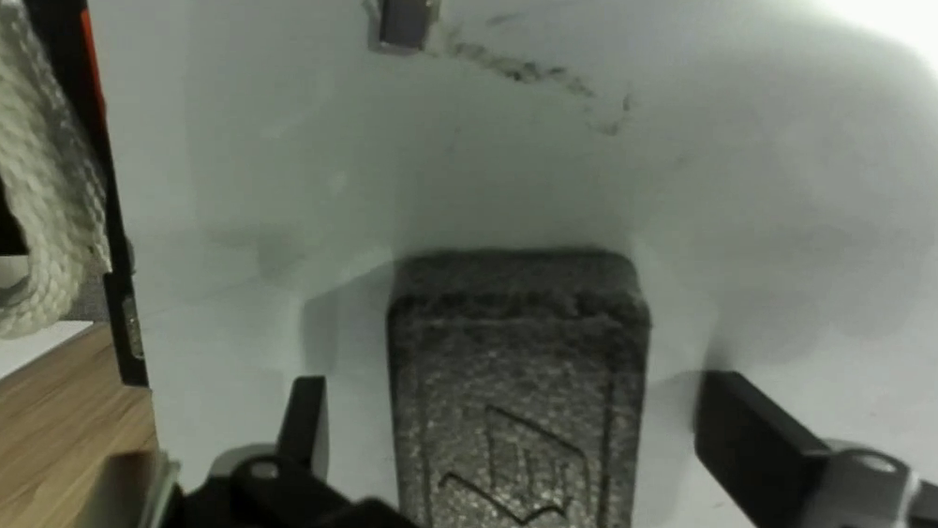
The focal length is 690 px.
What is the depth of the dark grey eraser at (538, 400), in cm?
13.7
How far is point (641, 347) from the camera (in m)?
0.129
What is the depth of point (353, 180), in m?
0.156
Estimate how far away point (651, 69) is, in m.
0.137
